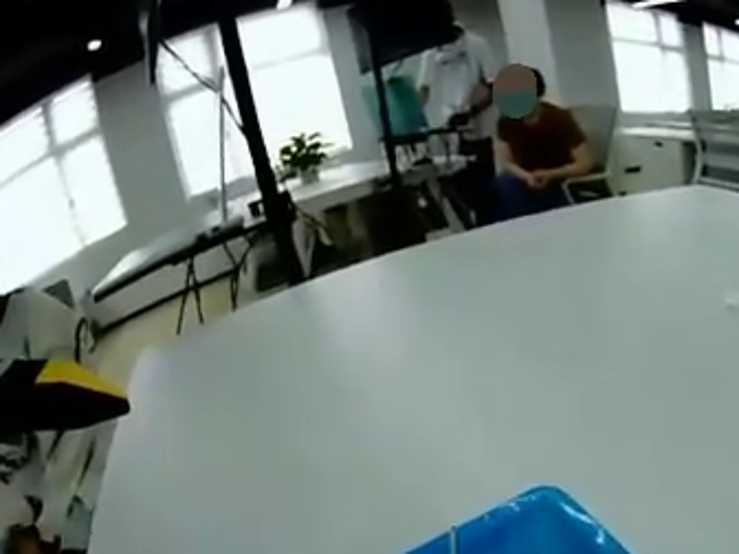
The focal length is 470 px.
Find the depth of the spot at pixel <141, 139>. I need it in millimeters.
3719 mm

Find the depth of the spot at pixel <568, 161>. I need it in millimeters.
1877 mm

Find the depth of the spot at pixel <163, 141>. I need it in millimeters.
3777 mm

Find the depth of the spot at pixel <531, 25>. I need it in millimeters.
3202 mm

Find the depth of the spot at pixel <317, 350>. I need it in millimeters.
441 mm

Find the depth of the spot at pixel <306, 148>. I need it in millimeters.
2927 mm

